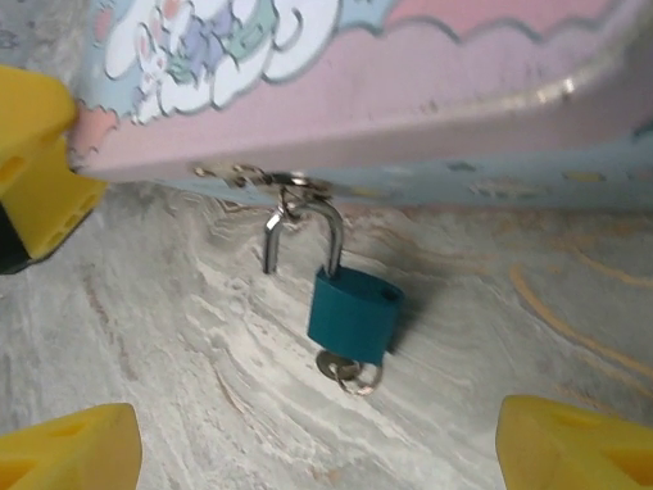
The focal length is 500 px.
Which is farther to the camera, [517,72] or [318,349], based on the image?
[318,349]

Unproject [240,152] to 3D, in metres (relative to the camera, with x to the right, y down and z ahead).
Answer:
(-0.016, -0.017, 0.090)

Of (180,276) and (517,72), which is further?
(180,276)

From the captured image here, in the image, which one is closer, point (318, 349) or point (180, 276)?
point (318, 349)

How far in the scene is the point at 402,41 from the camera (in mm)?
64

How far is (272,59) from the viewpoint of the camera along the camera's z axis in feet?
0.28

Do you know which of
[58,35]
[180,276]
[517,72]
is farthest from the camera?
[58,35]

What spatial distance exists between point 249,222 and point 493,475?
130mm

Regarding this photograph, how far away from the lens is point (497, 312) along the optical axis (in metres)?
0.13

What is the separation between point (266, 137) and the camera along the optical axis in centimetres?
8.3

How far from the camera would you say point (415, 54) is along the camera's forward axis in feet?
0.20

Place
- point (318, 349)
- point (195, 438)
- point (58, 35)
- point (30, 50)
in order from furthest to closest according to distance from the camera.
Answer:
point (30, 50), point (58, 35), point (195, 438), point (318, 349)

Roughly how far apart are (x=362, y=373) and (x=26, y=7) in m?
0.69

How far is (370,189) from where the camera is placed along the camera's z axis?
12.0 centimetres

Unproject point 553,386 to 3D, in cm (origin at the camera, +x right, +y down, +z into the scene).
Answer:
(5.2, 3.3, 11.7)

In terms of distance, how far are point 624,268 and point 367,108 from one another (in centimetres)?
7.6

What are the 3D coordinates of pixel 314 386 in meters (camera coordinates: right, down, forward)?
(-0.004, 0.048, 0.170)

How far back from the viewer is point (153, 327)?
0.26m

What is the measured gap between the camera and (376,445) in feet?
0.49

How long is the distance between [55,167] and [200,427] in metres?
0.12

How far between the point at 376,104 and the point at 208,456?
0.18 m

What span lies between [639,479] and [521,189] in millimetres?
52

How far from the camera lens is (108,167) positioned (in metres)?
0.13
